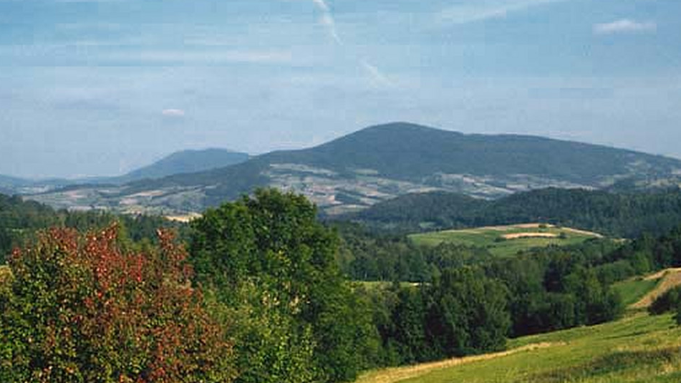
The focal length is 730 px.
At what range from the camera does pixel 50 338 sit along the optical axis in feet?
61.5

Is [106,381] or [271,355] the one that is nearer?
[106,381]

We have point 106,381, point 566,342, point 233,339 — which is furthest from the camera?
point 566,342

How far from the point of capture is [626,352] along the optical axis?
37.7 metres

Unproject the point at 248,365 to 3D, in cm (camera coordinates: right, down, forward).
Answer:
(-299, 564, 2364)

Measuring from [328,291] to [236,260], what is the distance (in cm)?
537

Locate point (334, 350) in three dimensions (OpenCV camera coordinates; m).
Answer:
(-0.35, 8.54, 39.22)

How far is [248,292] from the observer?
2985 centimetres

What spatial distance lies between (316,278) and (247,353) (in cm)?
1586

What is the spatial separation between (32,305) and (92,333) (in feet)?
7.18

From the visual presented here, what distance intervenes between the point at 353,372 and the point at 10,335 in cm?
2332

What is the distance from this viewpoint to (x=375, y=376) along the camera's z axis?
204ft

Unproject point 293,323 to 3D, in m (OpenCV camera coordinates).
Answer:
(-2.31, 6.56, 36.15)

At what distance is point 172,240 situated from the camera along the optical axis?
23.6 meters

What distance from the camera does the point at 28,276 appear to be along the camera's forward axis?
2047 centimetres

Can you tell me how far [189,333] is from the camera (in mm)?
20669

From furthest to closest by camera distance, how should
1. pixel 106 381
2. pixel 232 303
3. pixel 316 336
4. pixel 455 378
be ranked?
pixel 455 378
pixel 316 336
pixel 232 303
pixel 106 381

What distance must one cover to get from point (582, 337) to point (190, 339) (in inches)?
2196

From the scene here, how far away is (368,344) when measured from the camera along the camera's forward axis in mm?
43417

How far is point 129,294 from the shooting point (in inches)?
806

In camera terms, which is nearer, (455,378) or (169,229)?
(169,229)

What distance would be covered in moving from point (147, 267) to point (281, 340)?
225 inches

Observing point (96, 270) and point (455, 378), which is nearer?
point (96, 270)
